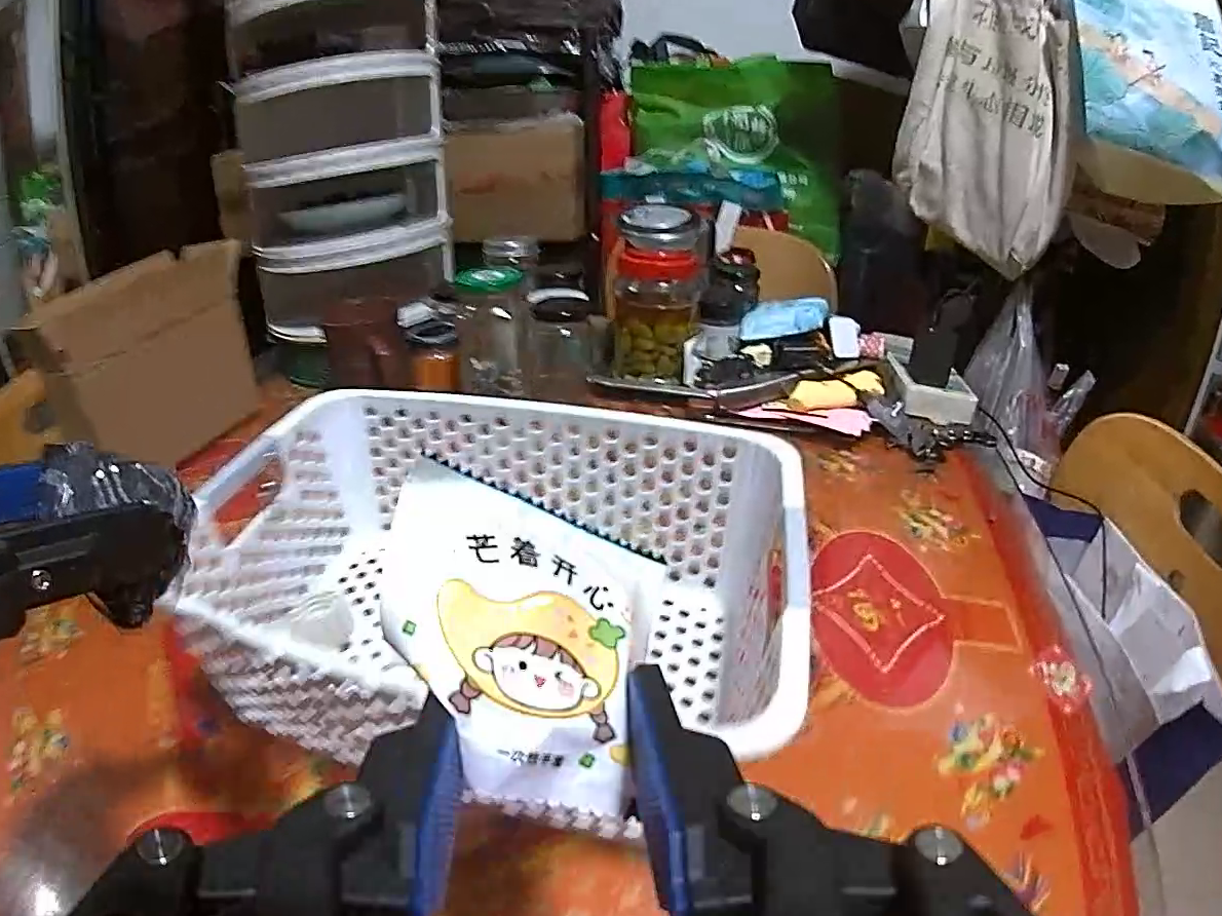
To swap the places of the cartoon-printed packet @ (522, 614) and the green pouch @ (767, 113), which way in the image must the cartoon-printed packet @ (522, 614) move, right or left?
Answer:
right
A person facing toward the camera: which side of the cartoon-printed packet @ (522, 614) is the green pouch @ (767, 113) on for them, right or left?
Answer:
left
